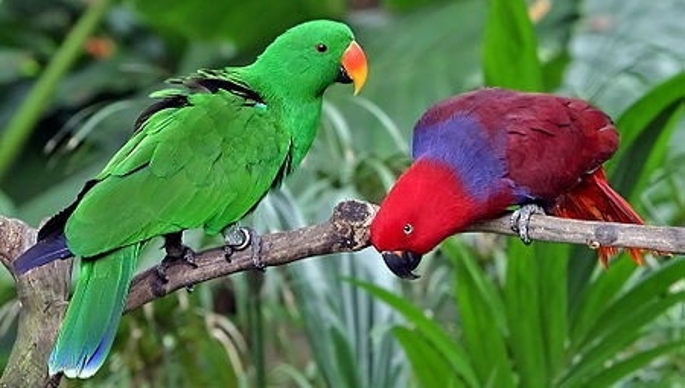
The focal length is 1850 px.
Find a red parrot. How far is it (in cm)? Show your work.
Pixel: (500, 171)
Edges: (381, 204), (615, 140)
Size in pixels = sqrt((615 - 381)**2 + (204 - 140)**2) = 243 px
True size ~ 19.2 cm
Distance from the camera = focal length * true size / size in pixels = 1850 * 19.2 / 243 = 146.2 cm
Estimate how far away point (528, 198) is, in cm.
145.9
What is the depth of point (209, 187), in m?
1.450
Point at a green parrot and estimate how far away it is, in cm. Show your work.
Pixel: (191, 175)
Edges: (50, 355), (340, 23)
Size in pixels = sqrt((340 - 50)**2 + (355 - 23)**2) = 441 px
True size ~ 34.6 cm
Distance from the camera = focal length * true size / size in pixels = 1850 * 34.6 / 441 = 145.1 cm
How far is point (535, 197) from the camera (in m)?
1.462
